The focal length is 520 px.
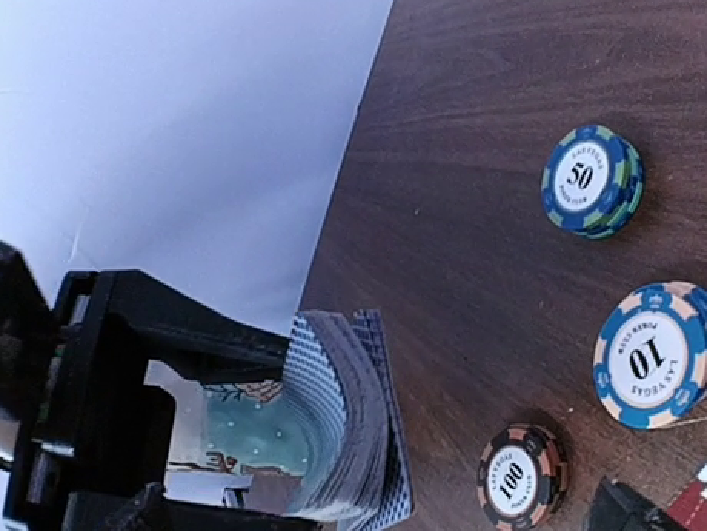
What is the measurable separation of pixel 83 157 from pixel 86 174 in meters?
0.01

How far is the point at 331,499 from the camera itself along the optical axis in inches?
4.94

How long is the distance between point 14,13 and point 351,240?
14.41 inches

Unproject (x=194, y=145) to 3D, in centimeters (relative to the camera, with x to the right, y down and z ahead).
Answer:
(-14.3, -10.6, 44.4)

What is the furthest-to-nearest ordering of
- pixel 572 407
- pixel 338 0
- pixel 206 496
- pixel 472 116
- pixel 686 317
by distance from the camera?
pixel 206 496, pixel 338 0, pixel 472 116, pixel 572 407, pixel 686 317

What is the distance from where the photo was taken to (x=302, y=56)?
45.1cm

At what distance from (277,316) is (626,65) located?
1.326 feet

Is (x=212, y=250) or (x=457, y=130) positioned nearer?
(x=457, y=130)

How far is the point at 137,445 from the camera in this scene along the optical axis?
18.5 cm

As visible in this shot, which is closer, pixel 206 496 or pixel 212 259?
pixel 212 259

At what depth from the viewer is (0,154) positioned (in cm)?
38.9

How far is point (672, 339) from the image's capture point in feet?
0.41

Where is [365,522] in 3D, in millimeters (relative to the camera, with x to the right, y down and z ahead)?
(3, 69, 129)

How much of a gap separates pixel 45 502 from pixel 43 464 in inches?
0.51

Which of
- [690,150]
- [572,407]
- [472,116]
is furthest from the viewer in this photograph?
[472,116]

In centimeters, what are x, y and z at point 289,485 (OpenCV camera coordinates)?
(-5.2, 17.6, 39.2)

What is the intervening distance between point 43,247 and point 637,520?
49.0cm

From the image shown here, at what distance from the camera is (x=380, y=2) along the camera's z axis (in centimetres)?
46.1

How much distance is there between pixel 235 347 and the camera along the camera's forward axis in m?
0.17

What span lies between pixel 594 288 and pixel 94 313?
17.6cm

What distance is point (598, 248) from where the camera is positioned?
0.18 metres

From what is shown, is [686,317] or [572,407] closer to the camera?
[686,317]

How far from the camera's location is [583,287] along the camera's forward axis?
179 millimetres
